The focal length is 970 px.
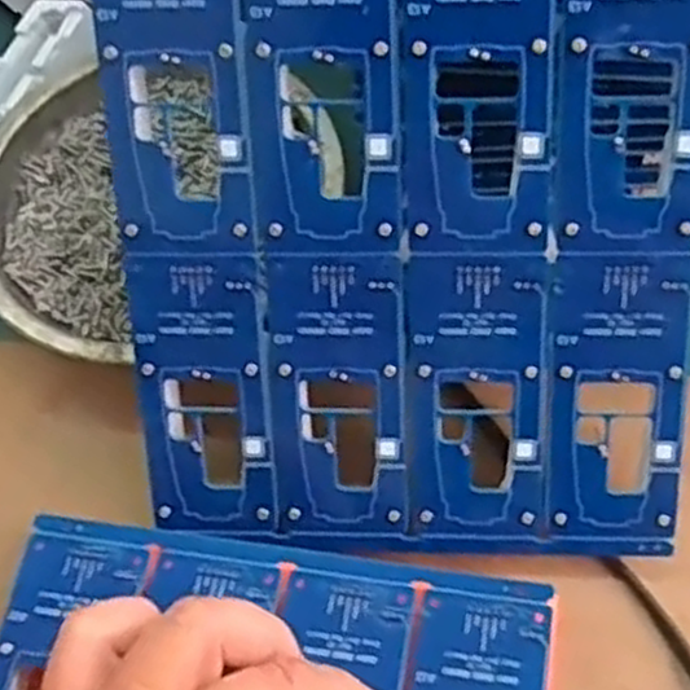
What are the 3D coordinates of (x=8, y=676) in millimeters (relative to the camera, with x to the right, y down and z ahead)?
(-97, 96, 289)

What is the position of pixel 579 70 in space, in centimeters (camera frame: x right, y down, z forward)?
(6.1, -7.1, 24.9)

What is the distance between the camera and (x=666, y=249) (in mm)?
261

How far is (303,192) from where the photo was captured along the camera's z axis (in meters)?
0.269

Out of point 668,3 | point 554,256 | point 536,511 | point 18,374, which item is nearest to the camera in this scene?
point 668,3

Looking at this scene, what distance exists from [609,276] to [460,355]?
0.048 metres

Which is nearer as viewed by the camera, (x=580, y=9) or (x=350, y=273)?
(x=580, y=9)

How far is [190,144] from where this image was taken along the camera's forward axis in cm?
26.9

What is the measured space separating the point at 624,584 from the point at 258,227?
0.158 meters

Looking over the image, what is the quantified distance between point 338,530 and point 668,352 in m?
0.114

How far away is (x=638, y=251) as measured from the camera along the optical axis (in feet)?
0.861

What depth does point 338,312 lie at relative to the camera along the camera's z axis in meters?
0.280

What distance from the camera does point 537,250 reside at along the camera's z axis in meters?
0.266

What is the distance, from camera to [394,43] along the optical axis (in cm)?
25.2

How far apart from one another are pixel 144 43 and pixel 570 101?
113 millimetres

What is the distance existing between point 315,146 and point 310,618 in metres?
0.136

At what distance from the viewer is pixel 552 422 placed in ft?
0.932

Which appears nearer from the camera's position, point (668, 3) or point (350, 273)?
point (668, 3)

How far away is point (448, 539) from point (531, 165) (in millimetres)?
118

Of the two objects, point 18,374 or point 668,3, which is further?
point 18,374

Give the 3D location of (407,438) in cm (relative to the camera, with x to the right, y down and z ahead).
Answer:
(1.9, 2.8, 29.1)

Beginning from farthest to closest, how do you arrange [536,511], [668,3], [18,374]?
[18,374] → [536,511] → [668,3]

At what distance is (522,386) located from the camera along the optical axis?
28.1 centimetres
